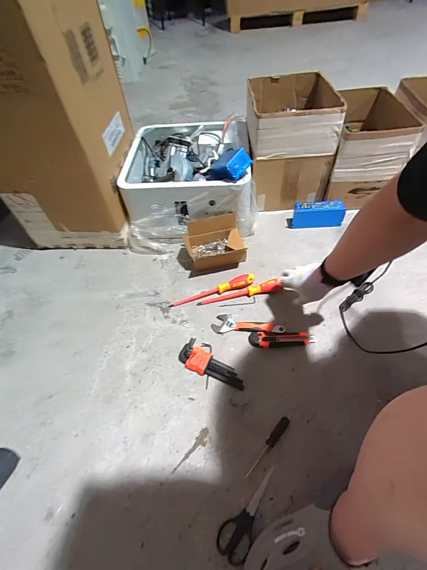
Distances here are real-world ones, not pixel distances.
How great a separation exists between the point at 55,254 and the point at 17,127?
15.53 inches

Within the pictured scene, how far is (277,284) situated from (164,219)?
404 mm

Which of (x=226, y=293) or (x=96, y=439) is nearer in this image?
(x=96, y=439)

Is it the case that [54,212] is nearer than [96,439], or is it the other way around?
[96,439]

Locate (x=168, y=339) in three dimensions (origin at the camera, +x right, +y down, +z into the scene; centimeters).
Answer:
(-11.8, 14.2, 73.6)

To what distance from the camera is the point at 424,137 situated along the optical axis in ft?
2.621

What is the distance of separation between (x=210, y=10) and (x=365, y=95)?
5.859ft

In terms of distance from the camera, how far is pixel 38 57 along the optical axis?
0.536 metres

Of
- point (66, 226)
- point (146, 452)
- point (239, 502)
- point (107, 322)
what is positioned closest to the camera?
point (239, 502)

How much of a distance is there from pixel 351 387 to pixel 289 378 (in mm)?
134

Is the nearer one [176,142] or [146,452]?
[146,452]

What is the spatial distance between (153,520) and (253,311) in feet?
1.624

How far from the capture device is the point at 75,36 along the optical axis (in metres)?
0.617

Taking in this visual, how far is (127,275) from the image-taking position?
876 mm

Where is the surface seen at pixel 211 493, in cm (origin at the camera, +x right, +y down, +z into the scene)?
(-0.4, 39.8, 53.0)

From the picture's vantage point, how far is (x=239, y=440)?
578mm

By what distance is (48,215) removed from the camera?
2.698 feet

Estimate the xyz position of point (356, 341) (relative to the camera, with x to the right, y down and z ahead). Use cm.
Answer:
(35.0, 14.0, 68.7)

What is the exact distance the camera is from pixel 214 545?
1.576ft

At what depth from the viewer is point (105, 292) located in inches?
32.78

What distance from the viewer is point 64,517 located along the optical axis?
51.9 cm

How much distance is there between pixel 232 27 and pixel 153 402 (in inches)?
100.86

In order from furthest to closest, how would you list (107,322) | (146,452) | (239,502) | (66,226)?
(66,226) → (107,322) → (146,452) → (239,502)
